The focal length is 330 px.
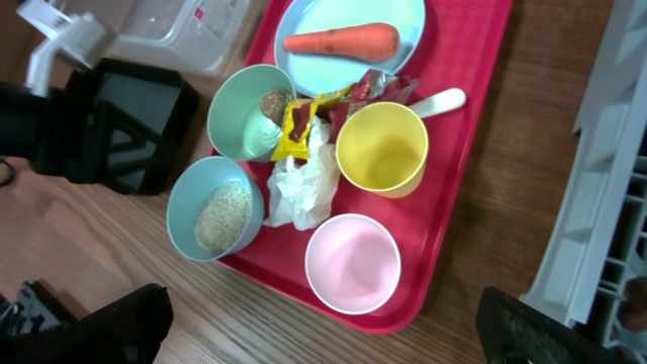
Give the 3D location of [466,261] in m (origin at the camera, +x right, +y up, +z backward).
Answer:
(0.136, -0.074, -0.302)

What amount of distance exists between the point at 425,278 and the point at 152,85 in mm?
492

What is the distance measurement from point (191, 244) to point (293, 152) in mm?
175

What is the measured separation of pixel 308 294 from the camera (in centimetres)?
34.1

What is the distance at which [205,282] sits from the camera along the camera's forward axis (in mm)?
402

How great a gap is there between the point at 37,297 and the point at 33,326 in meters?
0.038

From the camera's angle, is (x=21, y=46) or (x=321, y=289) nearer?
(x=321, y=289)

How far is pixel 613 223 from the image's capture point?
0.622 ft

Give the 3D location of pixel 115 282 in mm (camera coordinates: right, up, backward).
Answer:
(-286, -142, -456)

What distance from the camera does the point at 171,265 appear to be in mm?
427

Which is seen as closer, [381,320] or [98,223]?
[381,320]

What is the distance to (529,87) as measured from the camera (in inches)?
12.54

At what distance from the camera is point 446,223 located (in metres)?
0.301

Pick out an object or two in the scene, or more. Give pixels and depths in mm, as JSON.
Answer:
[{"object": "spoon", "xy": [444, 99], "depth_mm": 333}]

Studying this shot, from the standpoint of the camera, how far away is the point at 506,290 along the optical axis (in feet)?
0.936

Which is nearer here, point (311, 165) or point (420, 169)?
point (420, 169)

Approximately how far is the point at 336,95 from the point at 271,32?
208 mm

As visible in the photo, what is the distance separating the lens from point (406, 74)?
0.366 m
